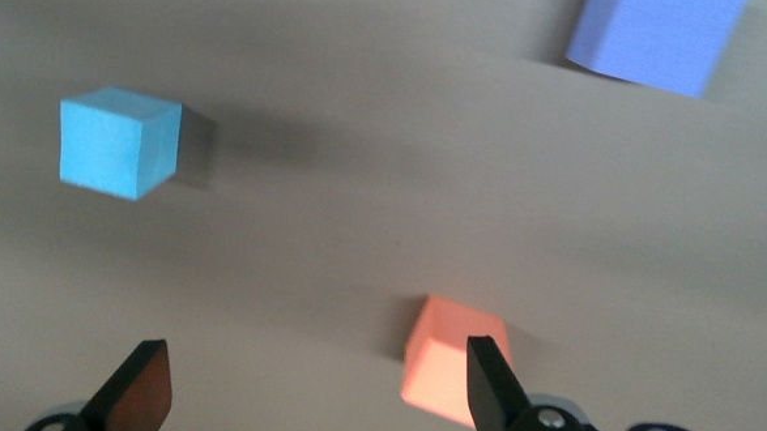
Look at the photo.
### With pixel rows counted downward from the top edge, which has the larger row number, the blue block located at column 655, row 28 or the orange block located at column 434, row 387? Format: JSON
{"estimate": "the orange block"}

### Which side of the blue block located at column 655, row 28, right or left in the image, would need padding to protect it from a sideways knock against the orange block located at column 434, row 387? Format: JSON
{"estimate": "left"}

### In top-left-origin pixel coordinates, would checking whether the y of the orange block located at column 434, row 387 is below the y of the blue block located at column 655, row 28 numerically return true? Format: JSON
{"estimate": "no"}

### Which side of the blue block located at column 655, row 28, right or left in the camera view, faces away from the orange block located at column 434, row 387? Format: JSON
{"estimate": "right"}

